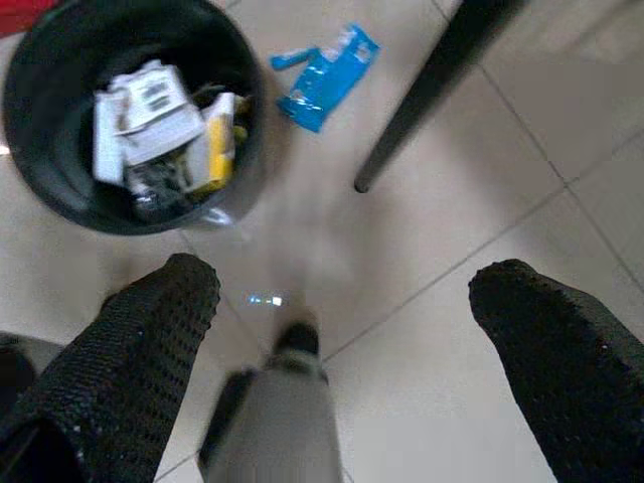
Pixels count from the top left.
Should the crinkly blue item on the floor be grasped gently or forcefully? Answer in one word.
Gently
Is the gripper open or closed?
The gripper is open.
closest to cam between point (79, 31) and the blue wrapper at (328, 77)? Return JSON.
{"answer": "point (79, 31)"}
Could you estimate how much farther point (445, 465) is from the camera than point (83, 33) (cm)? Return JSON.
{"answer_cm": 19.2}
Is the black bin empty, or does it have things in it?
The black bin has some items in it.
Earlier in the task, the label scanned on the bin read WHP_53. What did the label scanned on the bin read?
The label scanned on the bin read WHP_53.
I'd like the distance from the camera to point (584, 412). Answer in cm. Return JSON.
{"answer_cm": 6.7}
